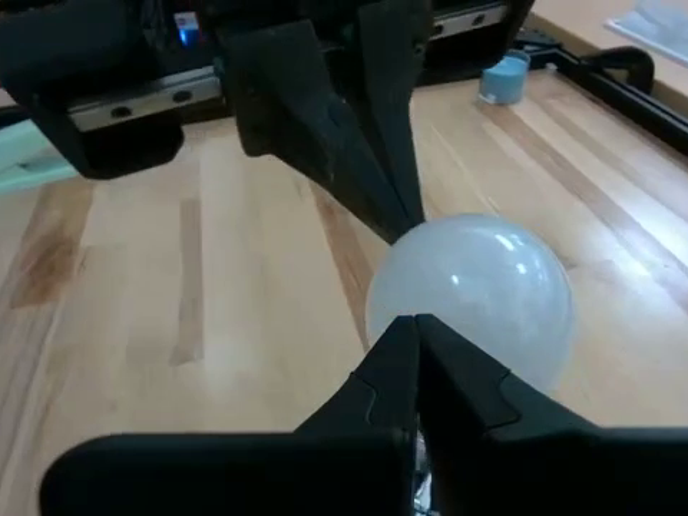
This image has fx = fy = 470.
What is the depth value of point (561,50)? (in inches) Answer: Its depth is about 21.2 in.
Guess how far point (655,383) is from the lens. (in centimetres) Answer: It's about 24.3 cm away.
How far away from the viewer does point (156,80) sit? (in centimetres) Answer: The depth is 16.1 cm.
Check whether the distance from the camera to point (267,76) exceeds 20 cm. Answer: No.
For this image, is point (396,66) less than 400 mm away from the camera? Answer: Yes.
